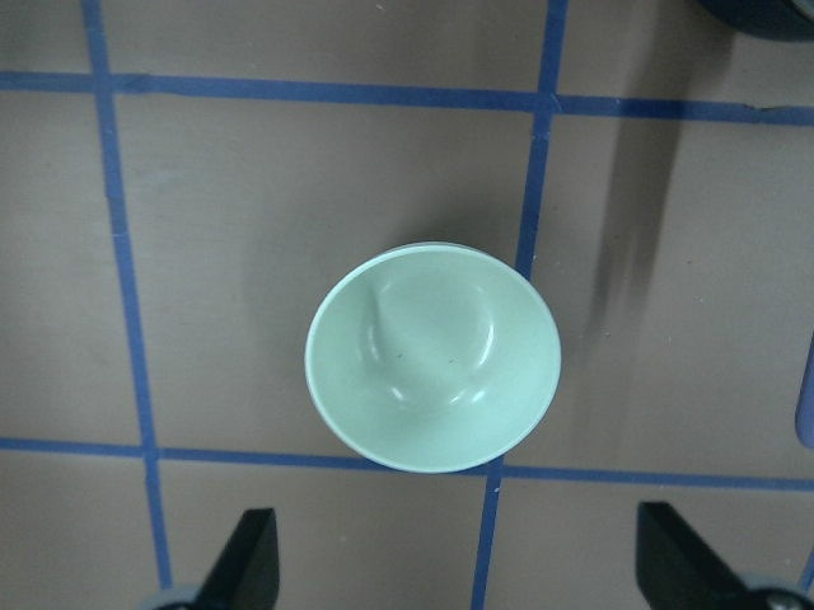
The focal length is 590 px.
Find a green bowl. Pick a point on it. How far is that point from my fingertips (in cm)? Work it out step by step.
Where the fingertips would meet: pixel (454, 521), depth: about 16.0 cm
Green bowl: pixel (434, 342), depth: about 32.7 cm
Ahead = object depth - fingertip depth = 32.7 - 16.0 = 16.7 cm
Right of the fingertips: about 0.0 cm
Down from the fingertips: about -3.7 cm
Straight-line distance = sqrt(ahead^2 + right^2 + down^2) = sqrt(16.7^2 + 0.0^2 + (-3.7)^2) = 17.1 cm
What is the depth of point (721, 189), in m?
0.306
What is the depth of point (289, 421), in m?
0.355
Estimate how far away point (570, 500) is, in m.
0.371
